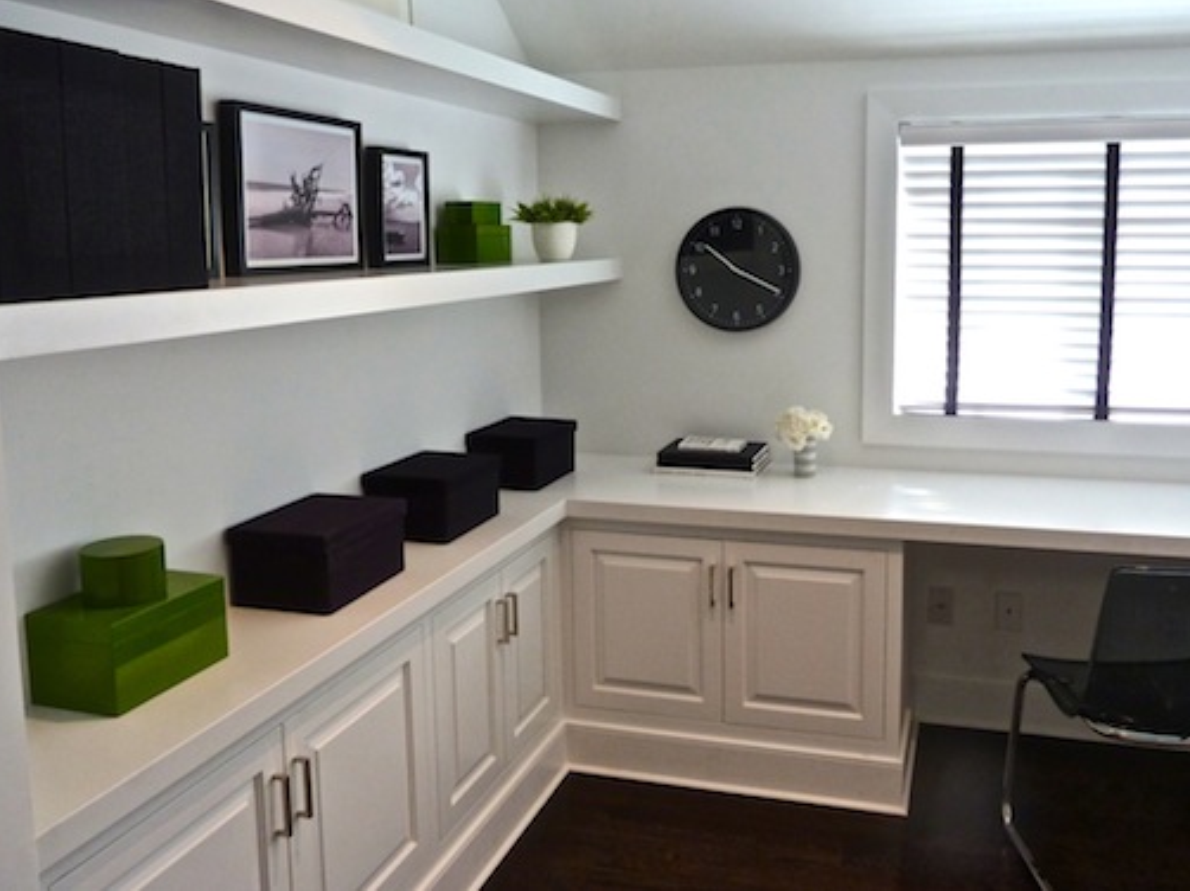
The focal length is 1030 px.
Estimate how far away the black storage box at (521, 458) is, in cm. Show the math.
Edge pixels: (465, 449), (576, 449)
Real span ≈ 31.1 cm
Span in the image = 576 − 465 = 111 px
Distance from the camera = focal length × real span / span in the image = 1030 × 31.1 / 111 = 288.6 cm
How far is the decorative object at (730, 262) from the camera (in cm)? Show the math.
Edge pixels: (736, 205), (736, 333)
Real span ≈ 37.1 cm
Span in the image = 333 − 205 = 128 px
Distance from the camera = focal length × real span / span in the image = 1030 × 37.1 / 128 = 298.5 cm
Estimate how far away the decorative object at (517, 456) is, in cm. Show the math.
Edge pixels: (465, 449), (576, 449)
Real span ≈ 31.1 cm
Span in the image = 576 − 465 = 111 px
Distance from the camera = focal length × real span / span in the image = 1030 × 31.1 / 111 = 288.6 cm
